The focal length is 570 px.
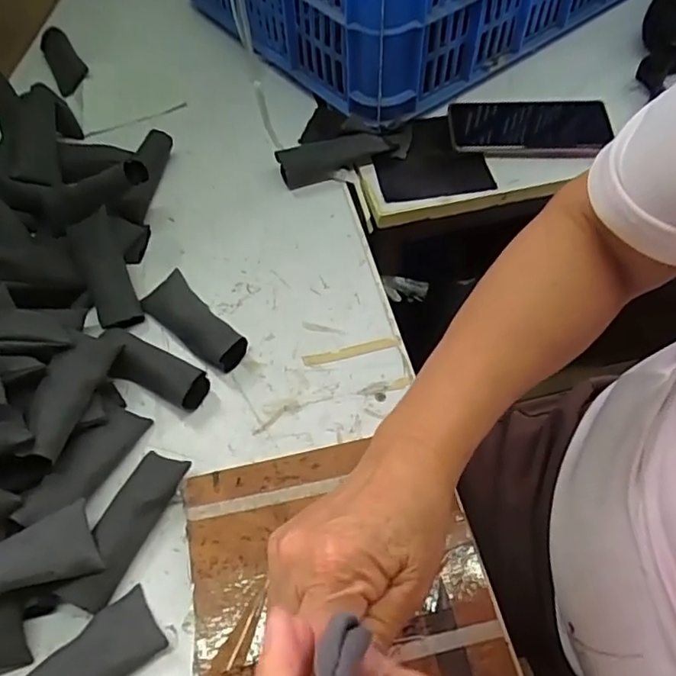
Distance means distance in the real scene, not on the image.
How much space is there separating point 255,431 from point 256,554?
91 mm

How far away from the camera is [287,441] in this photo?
1.375 feet

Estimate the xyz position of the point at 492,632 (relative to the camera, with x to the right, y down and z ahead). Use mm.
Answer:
(91, 173, 336)

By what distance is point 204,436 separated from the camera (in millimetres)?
424

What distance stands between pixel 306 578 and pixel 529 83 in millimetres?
579

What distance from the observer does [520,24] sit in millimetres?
610

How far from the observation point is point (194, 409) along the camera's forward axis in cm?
43.2

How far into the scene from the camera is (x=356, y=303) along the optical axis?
0.481 m

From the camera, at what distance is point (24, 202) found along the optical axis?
1.711 ft

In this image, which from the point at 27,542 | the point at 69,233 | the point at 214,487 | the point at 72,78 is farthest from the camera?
the point at 72,78

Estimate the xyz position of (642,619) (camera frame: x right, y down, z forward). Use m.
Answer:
(0.165, 0.153, 0.312)

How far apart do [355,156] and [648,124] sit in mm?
302

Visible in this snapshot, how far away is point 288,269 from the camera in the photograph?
19.84 inches

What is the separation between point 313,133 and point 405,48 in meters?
0.118

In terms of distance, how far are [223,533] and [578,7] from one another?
0.676 m

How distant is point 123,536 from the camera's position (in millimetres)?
367

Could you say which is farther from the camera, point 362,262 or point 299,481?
point 362,262

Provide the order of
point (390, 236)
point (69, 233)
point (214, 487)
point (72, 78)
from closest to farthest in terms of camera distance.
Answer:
point (214, 487)
point (69, 233)
point (390, 236)
point (72, 78)

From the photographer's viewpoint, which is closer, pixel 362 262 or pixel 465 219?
pixel 362 262

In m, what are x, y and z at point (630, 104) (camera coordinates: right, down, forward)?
(0.311, -0.249, 0.611)

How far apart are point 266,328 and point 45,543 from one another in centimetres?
21.8

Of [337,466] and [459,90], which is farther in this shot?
[459,90]

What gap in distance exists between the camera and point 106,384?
43.4cm
